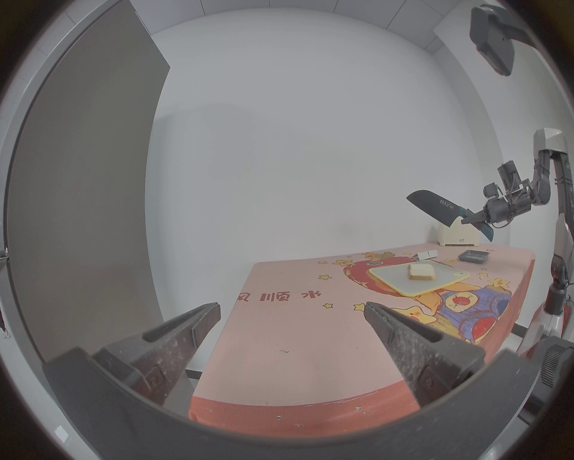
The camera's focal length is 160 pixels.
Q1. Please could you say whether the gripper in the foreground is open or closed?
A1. The gripper is open, with its two jaws spread well apart.

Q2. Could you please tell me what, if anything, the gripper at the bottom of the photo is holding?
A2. The gripper is not holding anything.

Q3. Would you say pixel (349,255) or the bread near (421,271) is farther from the camera? Tell me briefly.
A3. I'd go with pixel (349,255).

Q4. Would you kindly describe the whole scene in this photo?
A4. A wide-angle view shows a table with a pink cover decorated with cartoon pictures and Chinese characters, standing in front of a plain white wall. On the table, a slice of bread rests on a pale board, with a few other items nearby. A robot arm on the right holds a large knife with a dark blade, and a tall grey panel stands on the left.

Q5. Checking: how far is the bread near (421,271) from pixel (255,178)? Roughly is fine. Tell me briefly.
A5. ~685 millimeters

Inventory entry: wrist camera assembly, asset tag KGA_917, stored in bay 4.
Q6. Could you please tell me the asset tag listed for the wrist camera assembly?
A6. The asset tag listed is KGA_917.

Q7. am i right that pixel (197,179) is further from camera than pixel (355,311)
A7. Yes.

